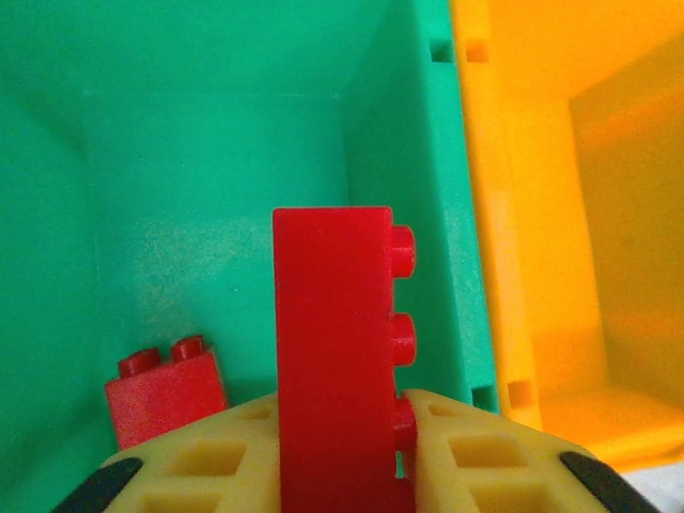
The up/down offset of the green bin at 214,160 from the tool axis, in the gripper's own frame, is 0.034 m up.
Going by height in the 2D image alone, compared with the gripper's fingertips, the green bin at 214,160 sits higher.
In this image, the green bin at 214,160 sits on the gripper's left.
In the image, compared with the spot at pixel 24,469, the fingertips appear higher.
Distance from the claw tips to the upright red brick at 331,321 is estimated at 0.036 m.
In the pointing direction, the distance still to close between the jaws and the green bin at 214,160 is 0.095 m.
